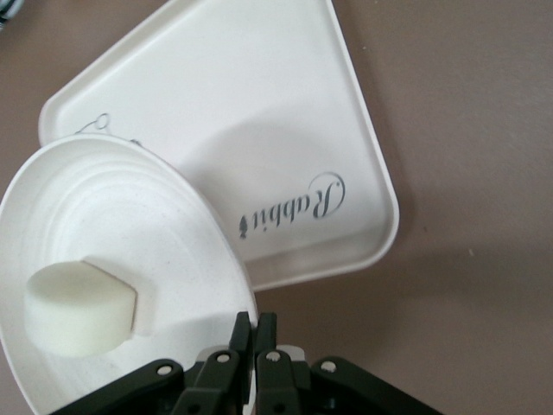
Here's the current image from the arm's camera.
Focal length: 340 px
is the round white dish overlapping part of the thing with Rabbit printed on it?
Yes, it covers one corner of it.

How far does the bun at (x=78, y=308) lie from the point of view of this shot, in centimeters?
about 18.0 centimeters

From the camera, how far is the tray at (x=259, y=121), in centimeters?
about 23.1 centimeters

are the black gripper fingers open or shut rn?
shut, tips together

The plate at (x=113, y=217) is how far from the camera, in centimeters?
about 18.8 centimeters

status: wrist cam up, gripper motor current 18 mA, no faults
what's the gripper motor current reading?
18 mA

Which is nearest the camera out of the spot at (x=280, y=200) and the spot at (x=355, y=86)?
the spot at (x=355, y=86)

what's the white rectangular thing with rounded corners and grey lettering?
a white tray

